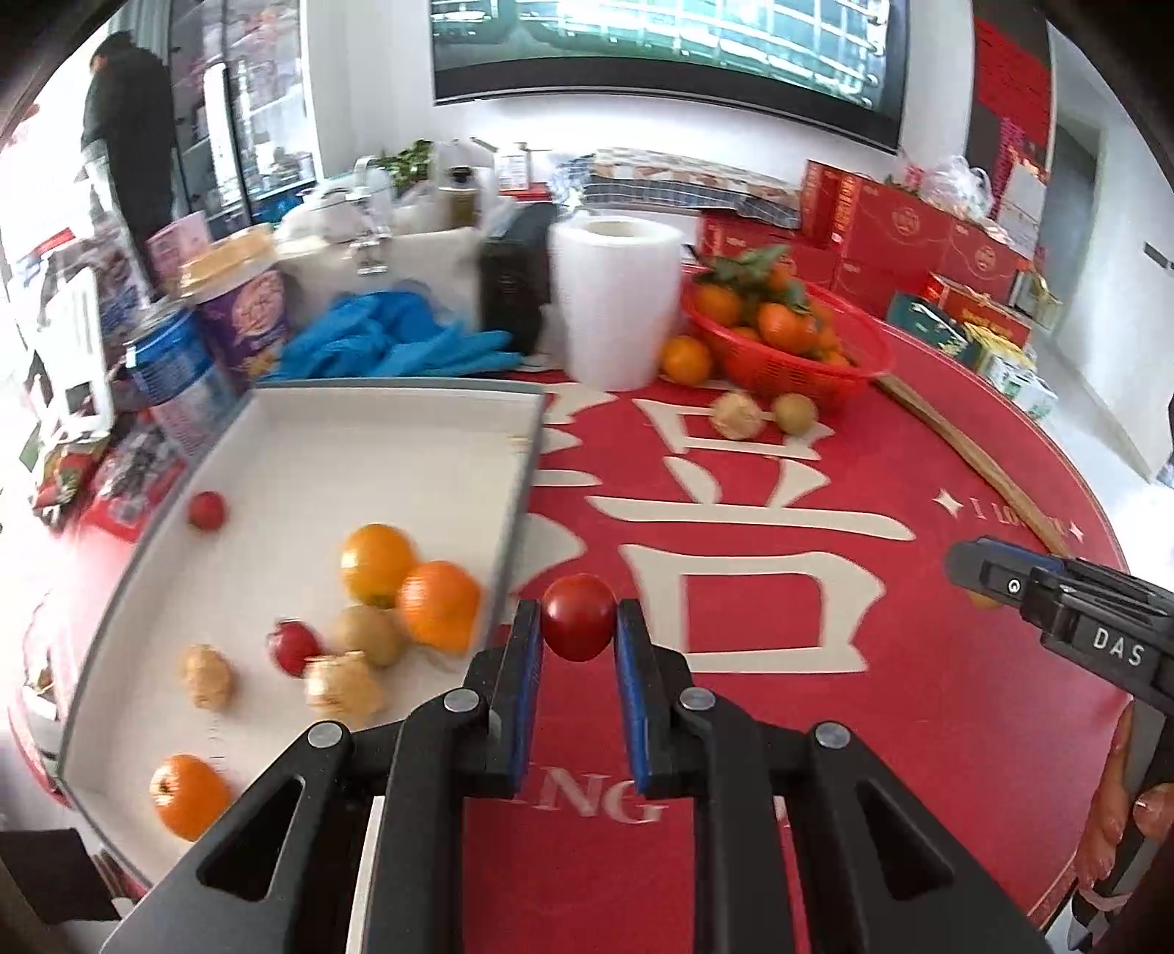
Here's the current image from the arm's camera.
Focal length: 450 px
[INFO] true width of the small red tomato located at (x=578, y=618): 0.019 meters
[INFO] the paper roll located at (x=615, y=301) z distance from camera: 0.241 meters
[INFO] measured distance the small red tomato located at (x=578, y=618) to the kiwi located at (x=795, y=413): 0.201 meters
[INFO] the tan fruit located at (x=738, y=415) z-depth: 0.238 meters
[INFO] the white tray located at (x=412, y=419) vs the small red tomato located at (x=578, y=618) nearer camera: the small red tomato
